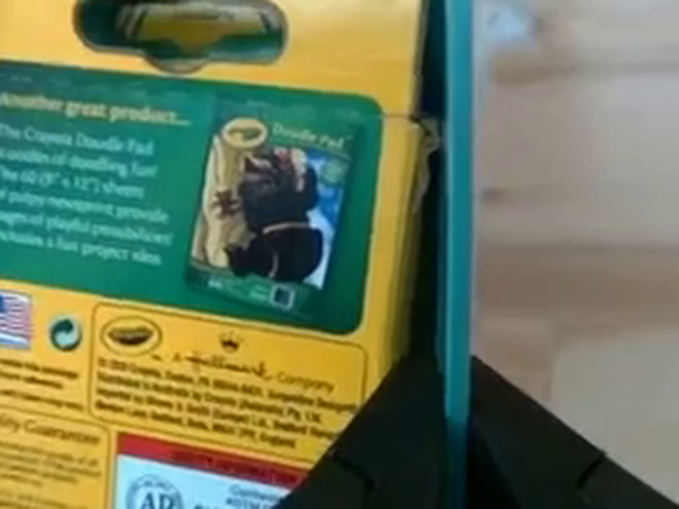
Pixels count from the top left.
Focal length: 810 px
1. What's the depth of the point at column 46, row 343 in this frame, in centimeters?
13.3 cm.
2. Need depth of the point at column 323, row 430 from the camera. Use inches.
4.7 in.
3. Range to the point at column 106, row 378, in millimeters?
130 mm.
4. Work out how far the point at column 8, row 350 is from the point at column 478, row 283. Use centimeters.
28.0 cm.
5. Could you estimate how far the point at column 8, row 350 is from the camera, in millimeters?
135 mm.
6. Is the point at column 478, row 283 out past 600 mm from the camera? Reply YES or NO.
NO.
